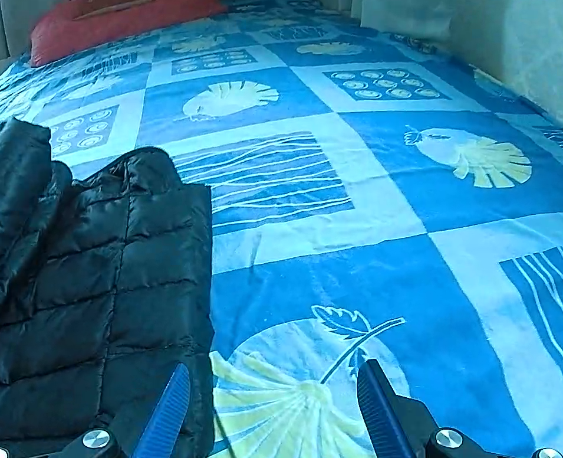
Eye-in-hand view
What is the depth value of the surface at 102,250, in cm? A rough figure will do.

21

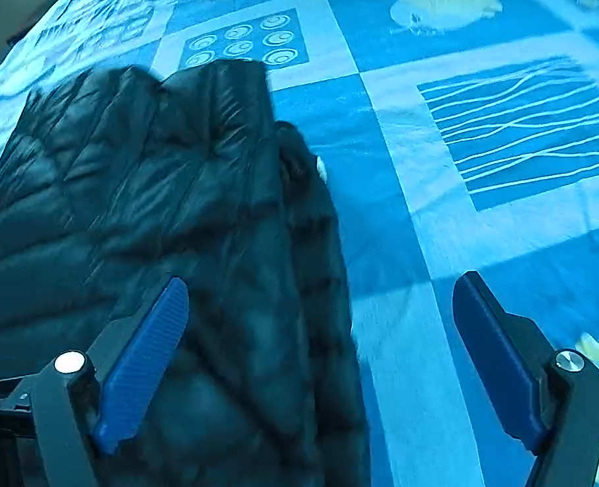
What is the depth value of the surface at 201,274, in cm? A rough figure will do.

16

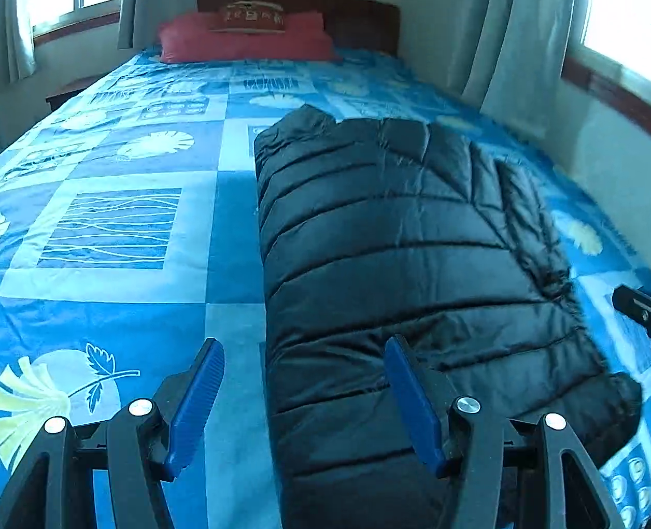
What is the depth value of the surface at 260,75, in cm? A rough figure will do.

84

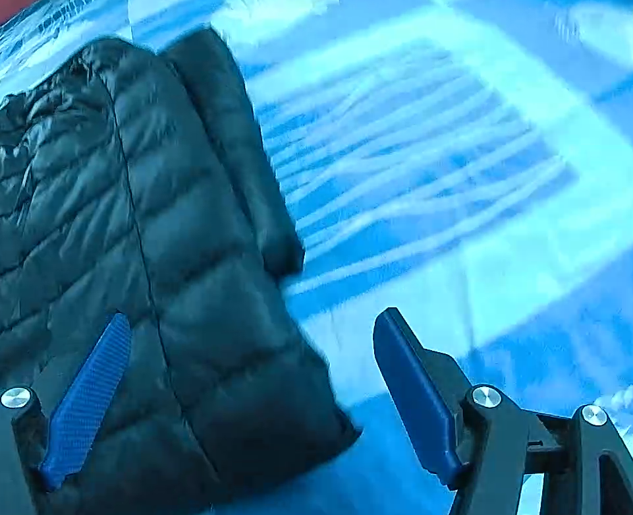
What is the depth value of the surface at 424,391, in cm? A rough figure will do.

8

